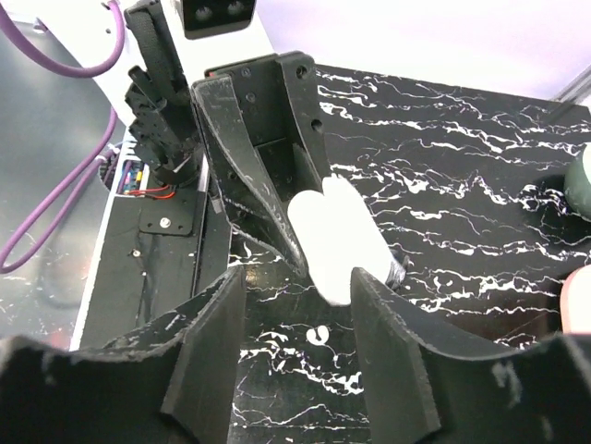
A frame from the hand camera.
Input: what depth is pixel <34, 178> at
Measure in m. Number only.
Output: 0.491
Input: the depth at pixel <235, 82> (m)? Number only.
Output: 0.215
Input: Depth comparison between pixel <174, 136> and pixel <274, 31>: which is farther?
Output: pixel <274, 31>
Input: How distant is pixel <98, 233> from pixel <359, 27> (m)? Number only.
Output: 0.542
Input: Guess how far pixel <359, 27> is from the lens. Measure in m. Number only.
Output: 0.634
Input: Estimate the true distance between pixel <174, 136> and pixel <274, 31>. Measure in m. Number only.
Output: 0.403
